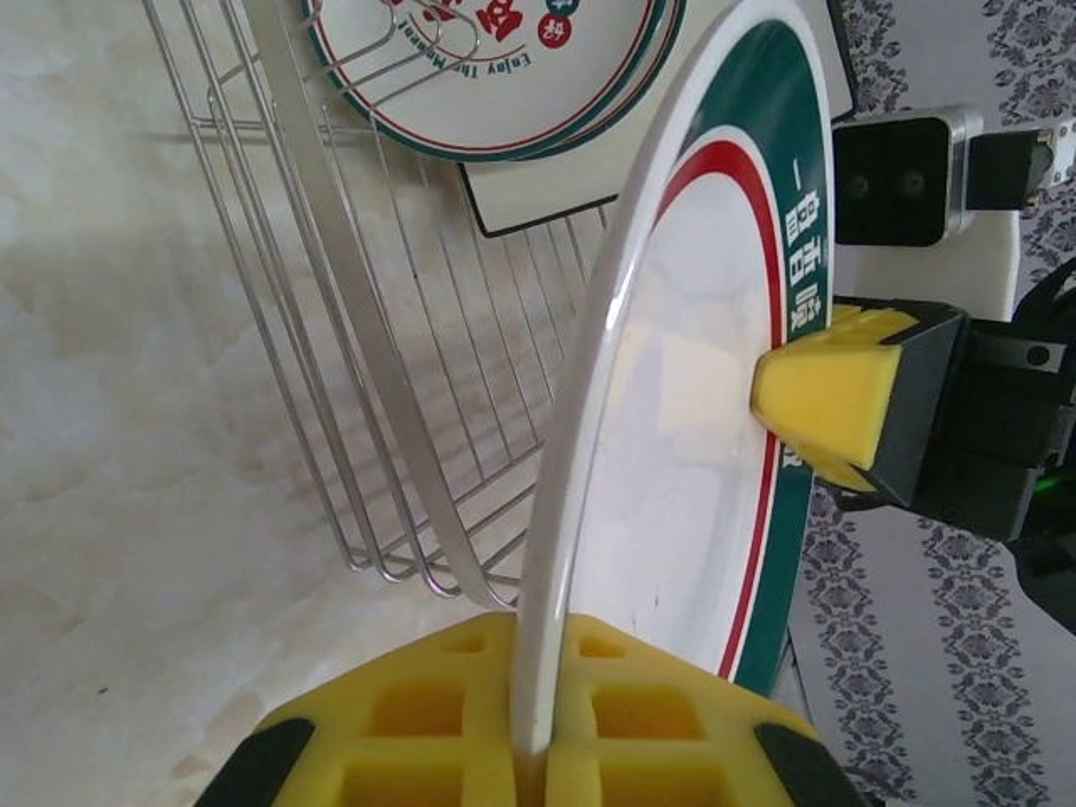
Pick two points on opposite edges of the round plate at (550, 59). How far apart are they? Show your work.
Physical span ≈ 14.6 cm
Opposite edges: (335, 80), (627, 80)
Apparent span = 627 - 335 = 292 px
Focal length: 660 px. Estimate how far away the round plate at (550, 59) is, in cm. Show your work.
Depth = focal length · physical span / apparent span = 660 · 14.6 / 292 = 33.0 cm
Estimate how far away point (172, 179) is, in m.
0.272
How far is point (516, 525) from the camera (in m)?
0.421
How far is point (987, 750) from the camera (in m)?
0.738
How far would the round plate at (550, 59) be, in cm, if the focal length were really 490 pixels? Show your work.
Depth = focal length · physical span / apparent span = 490 · 14.6 / 292 = 24.5 cm
